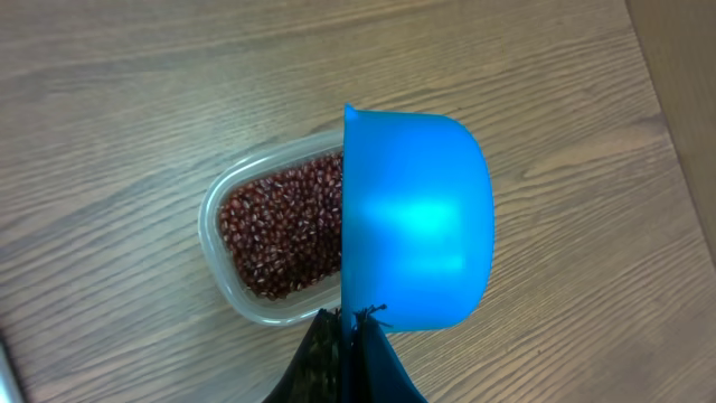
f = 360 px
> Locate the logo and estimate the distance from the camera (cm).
I can't answer that: there isn't a logo in the photo.
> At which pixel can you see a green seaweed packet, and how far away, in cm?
There isn't a green seaweed packet in this view.
